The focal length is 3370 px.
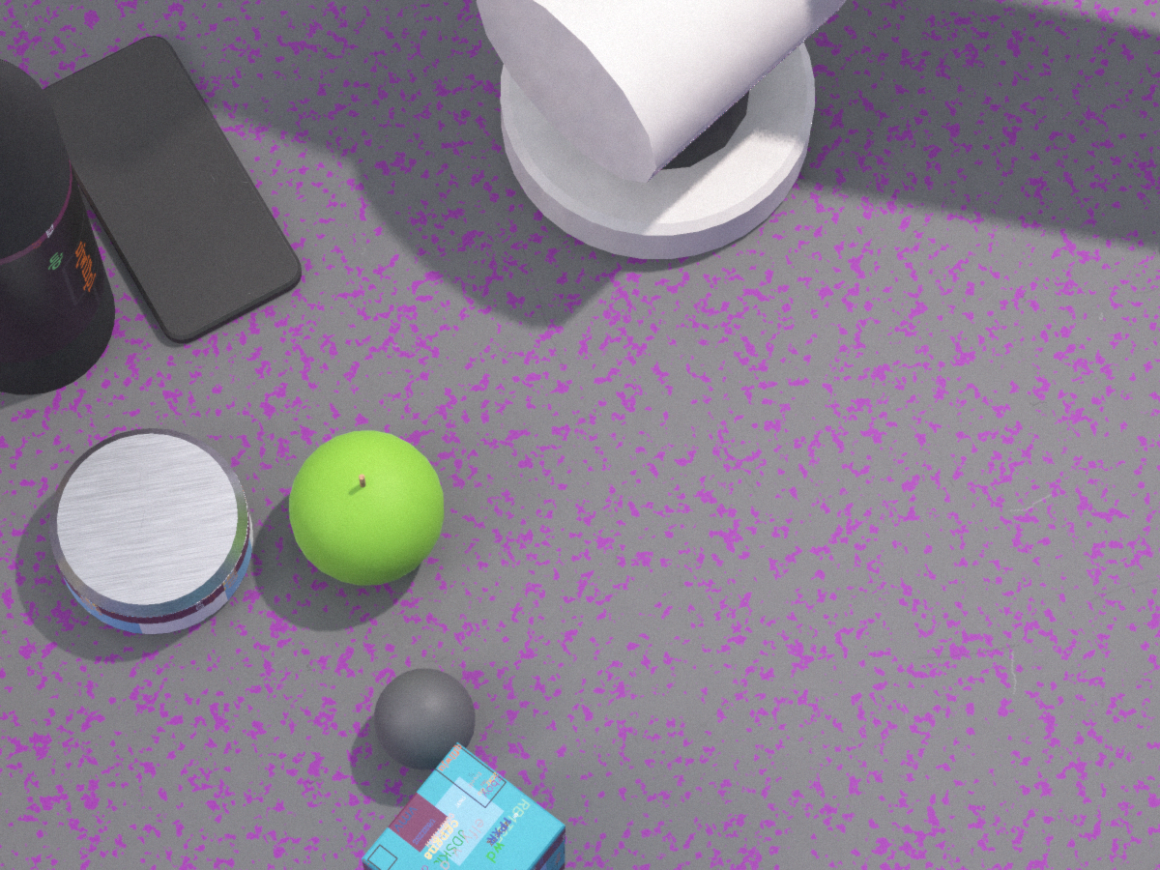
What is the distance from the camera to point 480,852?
134.1 centimetres

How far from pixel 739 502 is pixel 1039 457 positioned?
0.135 meters

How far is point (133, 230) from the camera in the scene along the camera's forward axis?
4.955 feet

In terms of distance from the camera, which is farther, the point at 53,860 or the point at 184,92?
the point at 184,92

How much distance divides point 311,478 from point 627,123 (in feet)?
0.661

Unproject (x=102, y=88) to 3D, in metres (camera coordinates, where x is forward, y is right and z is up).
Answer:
(1.534, -0.217, 0.158)

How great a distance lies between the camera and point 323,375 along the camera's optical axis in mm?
1496

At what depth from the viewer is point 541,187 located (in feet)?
4.901

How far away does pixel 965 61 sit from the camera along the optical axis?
1.551 metres

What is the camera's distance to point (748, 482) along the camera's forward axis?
4.857 ft

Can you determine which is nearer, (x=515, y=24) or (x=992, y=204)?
(x=515, y=24)

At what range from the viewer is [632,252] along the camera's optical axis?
1.507m

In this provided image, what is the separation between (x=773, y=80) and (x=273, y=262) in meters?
0.239

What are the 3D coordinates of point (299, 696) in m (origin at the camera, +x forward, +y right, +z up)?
(1.446, -0.121, -0.112)

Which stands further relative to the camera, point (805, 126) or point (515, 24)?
point (805, 126)

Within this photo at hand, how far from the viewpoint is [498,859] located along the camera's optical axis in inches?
52.75

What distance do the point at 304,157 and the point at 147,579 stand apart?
0.223 m
